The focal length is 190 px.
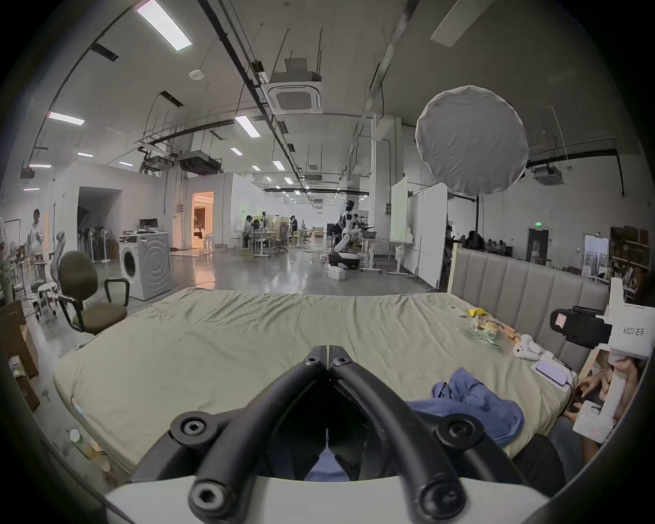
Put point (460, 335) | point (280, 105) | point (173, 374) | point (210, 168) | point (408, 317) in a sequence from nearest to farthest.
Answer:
point (173, 374) < point (460, 335) < point (408, 317) < point (280, 105) < point (210, 168)

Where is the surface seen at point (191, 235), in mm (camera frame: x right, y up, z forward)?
(-5238, 1065, 6275)

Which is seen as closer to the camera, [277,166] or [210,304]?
[210,304]

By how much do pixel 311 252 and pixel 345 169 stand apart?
422.1 cm

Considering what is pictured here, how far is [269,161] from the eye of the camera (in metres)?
7.255

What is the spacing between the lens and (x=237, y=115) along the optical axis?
3174 mm

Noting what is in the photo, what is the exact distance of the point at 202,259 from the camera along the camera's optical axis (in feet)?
15.698

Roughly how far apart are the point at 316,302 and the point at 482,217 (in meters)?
9.559

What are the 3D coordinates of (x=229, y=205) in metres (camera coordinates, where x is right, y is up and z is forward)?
(-3.676, 2.156, 6.476)

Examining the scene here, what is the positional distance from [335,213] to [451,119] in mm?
6980

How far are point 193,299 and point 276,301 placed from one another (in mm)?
528

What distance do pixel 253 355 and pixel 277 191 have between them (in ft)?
26.340

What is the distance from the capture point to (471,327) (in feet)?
2.447

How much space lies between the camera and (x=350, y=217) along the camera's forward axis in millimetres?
4233

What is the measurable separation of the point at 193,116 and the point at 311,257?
676.9 cm

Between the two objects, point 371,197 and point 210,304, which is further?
point 371,197

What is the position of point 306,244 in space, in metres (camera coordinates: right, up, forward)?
(-0.814, 0.716, 7.503)

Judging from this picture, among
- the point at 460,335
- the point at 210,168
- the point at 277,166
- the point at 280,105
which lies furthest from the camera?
the point at 277,166

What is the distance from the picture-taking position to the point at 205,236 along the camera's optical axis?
5.857 metres

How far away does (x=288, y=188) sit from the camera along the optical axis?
748.8cm

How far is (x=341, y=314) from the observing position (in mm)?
959

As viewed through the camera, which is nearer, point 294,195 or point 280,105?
point 280,105

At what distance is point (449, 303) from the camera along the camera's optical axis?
1091 millimetres
